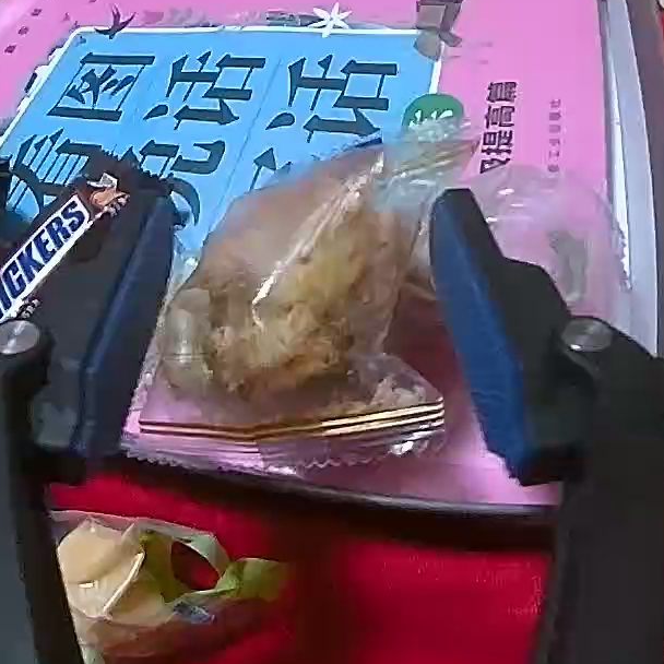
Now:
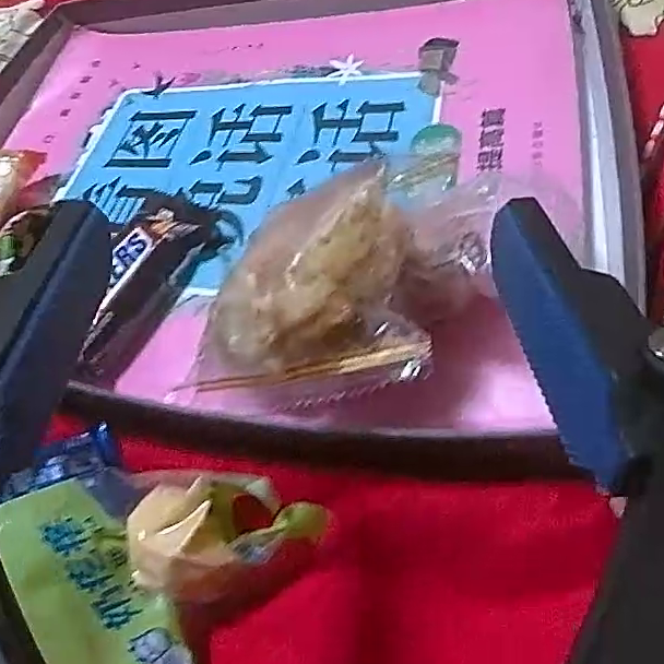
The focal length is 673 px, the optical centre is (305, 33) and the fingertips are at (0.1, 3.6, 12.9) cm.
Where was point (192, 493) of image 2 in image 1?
[125, 540]
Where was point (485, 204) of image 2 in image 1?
[508, 210]
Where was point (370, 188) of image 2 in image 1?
[367, 183]
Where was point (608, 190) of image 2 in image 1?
[637, 192]
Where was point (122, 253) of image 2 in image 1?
[60, 228]
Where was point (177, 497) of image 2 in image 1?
[109, 540]
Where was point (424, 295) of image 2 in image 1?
[425, 321]
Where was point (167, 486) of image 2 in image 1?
[94, 526]
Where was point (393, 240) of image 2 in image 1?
[393, 257]
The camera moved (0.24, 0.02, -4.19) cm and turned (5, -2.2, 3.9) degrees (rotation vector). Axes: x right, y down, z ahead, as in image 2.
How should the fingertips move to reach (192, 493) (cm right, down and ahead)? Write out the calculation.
Match in image 1: (125, 540)
Lens distortion: too large to triangulate
Depth ≈ 14.0 cm
Right of the camera ≈ -2.9 cm
Down from the camera ≈ 11.7 cm
Offset = (right, down, depth) - fingertips = (-2.9, 11.7, 14.0) - (0.1, 3.6, 12.9) = (-3.0, 8.1, 1.1) cm
If I closed now, would that point be between the fingertips? no
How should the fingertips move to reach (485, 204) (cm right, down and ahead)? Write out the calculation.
Match in image 1: (508, 210)
Lens distortion: significant, but it mostly cancels in the depth
Without the rotation = (508, 210) rotated by (-5, 2.2, -3.9) degrees = (557, 261)
Parallax in x = 557 - 485 = 72 px
Pixels from centre = 557 - 305 = 252 px
Depth = (focal length × move right - pixels from centre × move ahead) / parallax = (673 × 0.24 - 252 × (-4.19)) / 72 = (161.52 - (-1055.88)) / 72 = 1217.4 / 72 = 16.9 cm
Right of the camera ≈ 4.7 cm
Down from the camera ≈ 4.5 cm
Offset = (right, down, depth) - fingertips = (4.7, 4.5, 16.9) - (0.1, 3.6, 12.9) = (4.6, 0.9, 4.0) cm
If I closed now, would that point be between the fingertips? no
